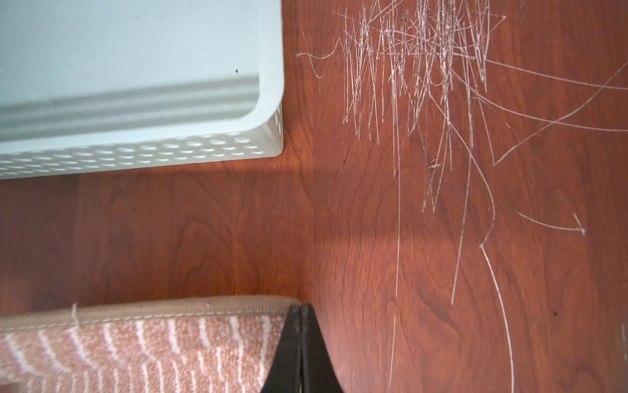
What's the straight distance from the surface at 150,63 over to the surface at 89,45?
2.7 inches.

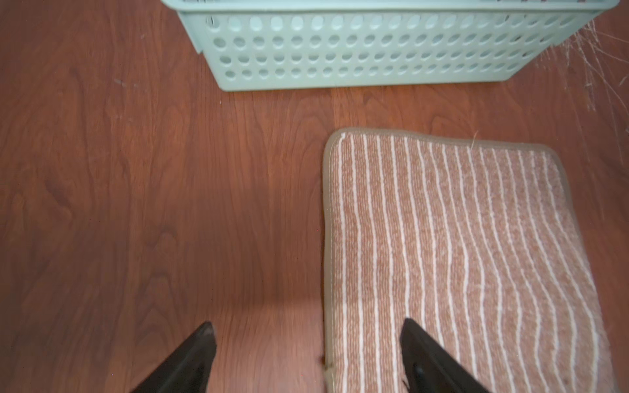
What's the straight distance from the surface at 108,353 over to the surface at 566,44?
21.0 inches.

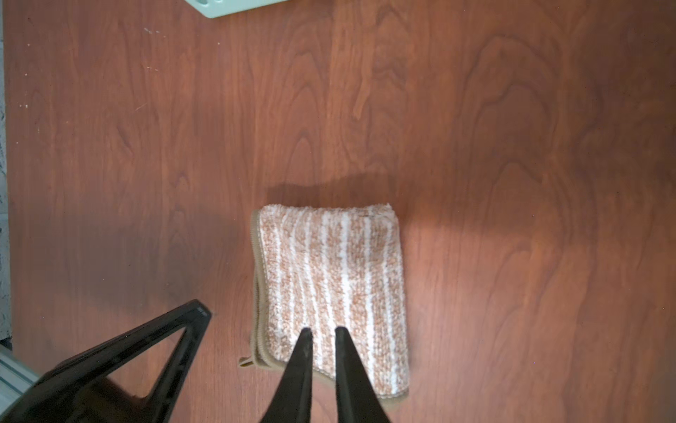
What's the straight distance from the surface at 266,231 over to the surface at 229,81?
5.6 inches.

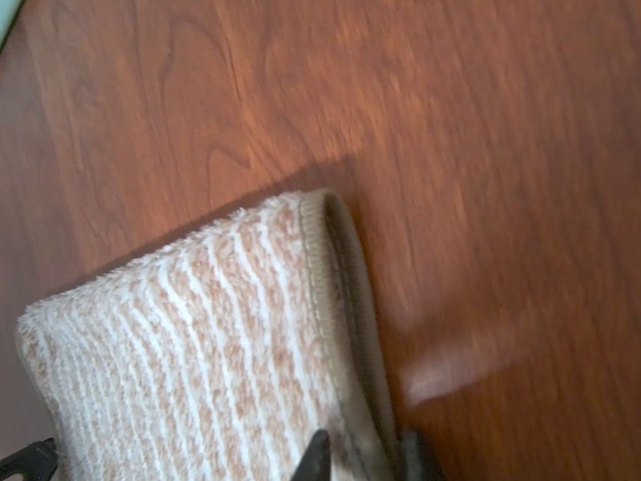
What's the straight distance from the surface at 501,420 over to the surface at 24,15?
11.8 inches.

